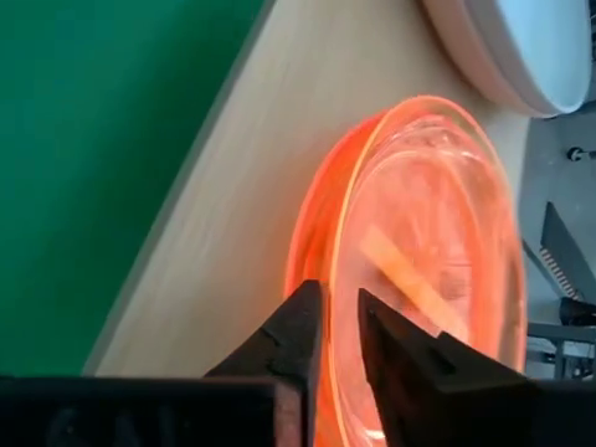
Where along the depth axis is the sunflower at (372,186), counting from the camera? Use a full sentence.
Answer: I can't answer that: there isn't a sunflower in the photo.
